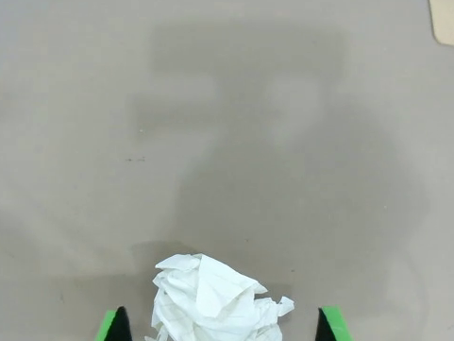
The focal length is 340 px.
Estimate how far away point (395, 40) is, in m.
0.124
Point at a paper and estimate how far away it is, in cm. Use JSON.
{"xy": [207, 308], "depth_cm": 12.9}
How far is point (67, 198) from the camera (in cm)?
14.3
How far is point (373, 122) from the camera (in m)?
0.135
